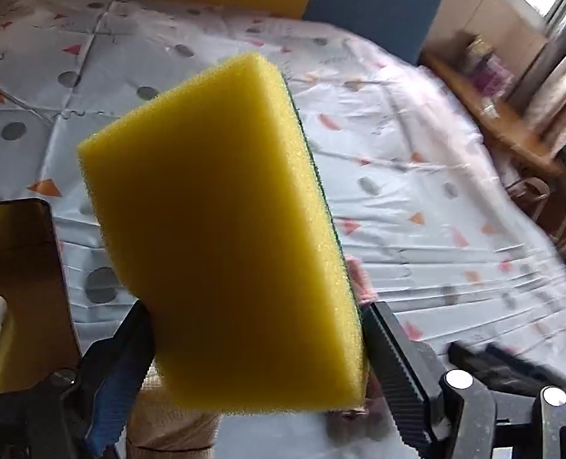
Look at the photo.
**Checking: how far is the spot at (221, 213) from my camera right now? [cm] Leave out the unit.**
9.5

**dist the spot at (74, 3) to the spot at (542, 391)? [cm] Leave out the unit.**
71.3

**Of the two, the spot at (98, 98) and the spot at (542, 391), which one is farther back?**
spot at (98, 98)

